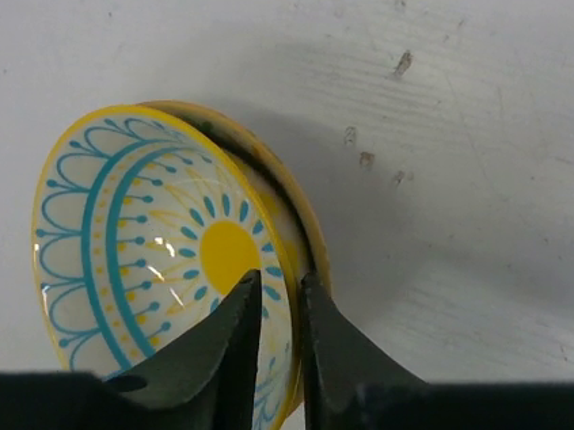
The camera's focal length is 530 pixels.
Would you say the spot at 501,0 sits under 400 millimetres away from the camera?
Yes
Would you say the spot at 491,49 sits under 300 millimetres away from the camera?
Yes
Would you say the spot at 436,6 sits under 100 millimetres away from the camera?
No
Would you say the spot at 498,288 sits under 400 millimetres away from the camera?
Yes
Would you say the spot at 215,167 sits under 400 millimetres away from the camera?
Yes
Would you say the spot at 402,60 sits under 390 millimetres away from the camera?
Yes
